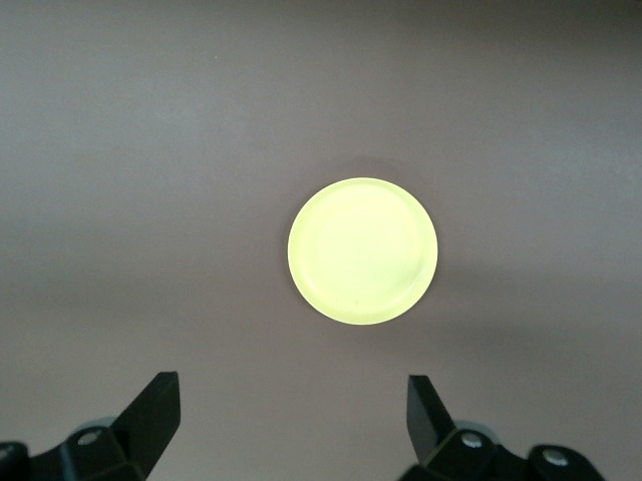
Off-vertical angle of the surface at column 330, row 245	88 deg
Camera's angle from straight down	7 deg
